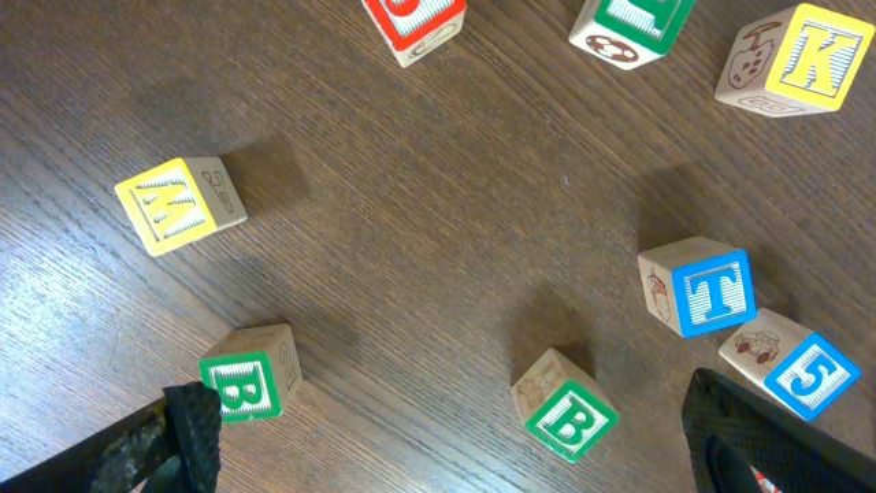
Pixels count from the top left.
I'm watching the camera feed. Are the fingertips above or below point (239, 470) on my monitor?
Above.
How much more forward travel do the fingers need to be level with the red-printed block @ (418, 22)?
About 10.4 centimetres.
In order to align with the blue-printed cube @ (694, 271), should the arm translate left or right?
Right.
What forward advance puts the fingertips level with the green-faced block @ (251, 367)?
About 7.1 centimetres.
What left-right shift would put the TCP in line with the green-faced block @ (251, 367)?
7.6 centimetres to the left.
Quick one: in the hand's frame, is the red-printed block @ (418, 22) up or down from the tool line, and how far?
7.5 centimetres up.
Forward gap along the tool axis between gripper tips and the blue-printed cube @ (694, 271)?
About 8.2 centimetres.
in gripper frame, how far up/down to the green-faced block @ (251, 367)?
5.2 centimetres down.
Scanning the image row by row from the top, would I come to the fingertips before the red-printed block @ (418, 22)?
No.
